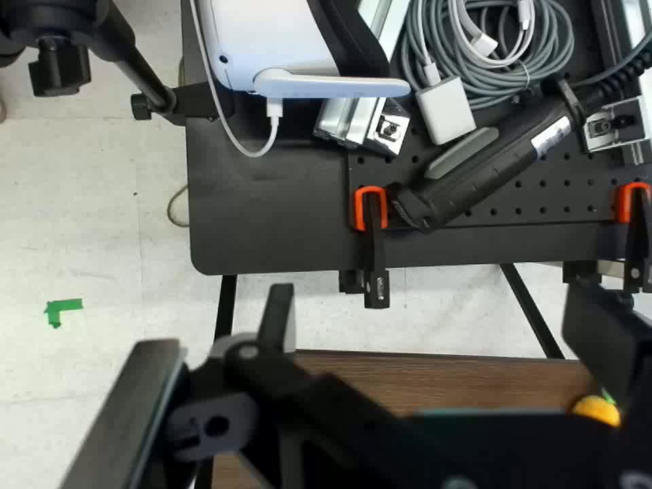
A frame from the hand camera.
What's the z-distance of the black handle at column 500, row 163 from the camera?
434 millimetres

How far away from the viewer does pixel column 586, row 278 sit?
512 millimetres

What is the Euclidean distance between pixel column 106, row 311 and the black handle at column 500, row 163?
968 millimetres

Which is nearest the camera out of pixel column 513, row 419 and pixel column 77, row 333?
Pixel column 513, row 419

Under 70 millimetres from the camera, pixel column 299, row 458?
No

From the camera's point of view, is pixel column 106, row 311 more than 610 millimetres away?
Yes

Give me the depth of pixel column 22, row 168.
1089 millimetres

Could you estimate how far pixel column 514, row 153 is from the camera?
436 millimetres

